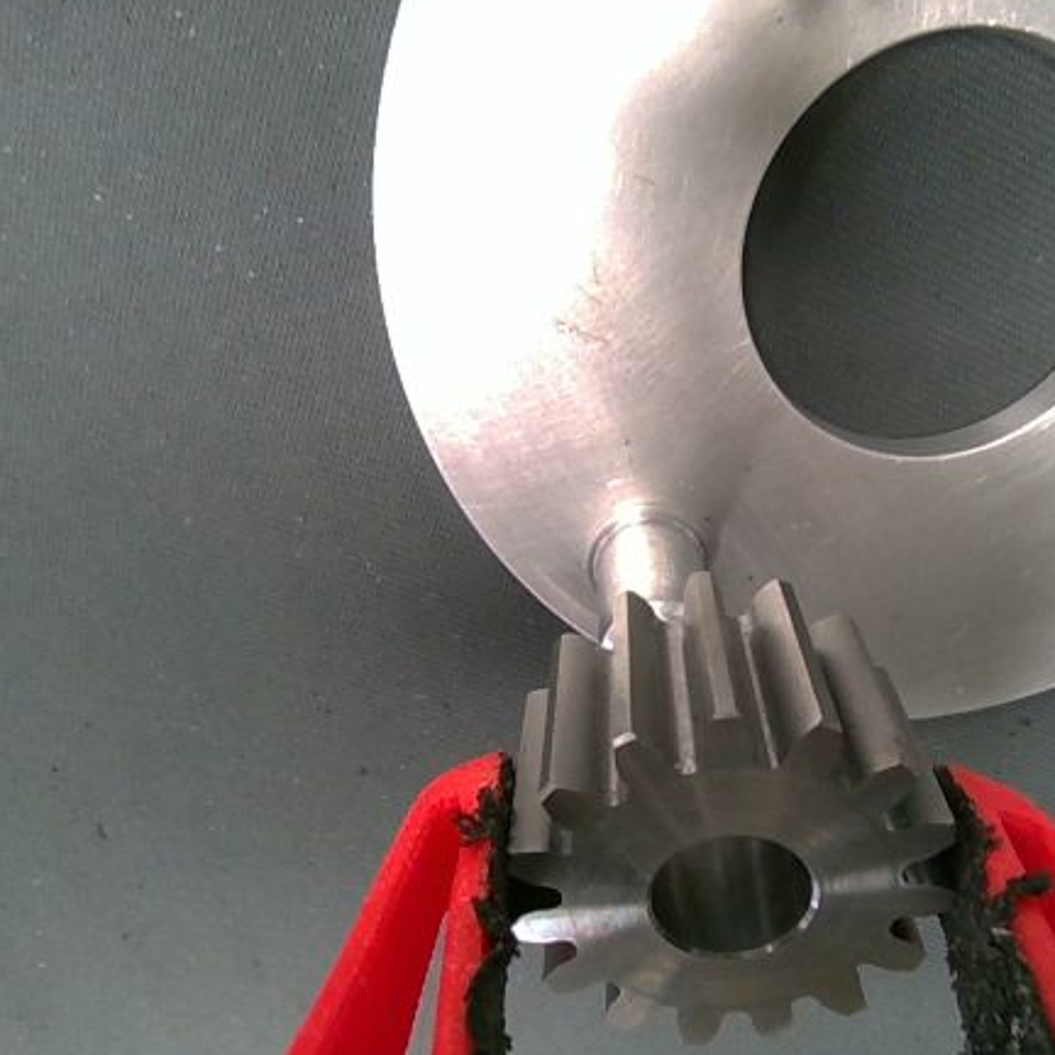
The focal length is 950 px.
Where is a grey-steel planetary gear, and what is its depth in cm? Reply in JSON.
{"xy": [731, 814], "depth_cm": 8.0}
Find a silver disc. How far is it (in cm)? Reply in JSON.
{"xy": [584, 123], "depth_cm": 10.6}
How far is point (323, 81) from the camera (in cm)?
10.7
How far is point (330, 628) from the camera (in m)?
0.141
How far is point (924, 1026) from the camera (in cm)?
18.9
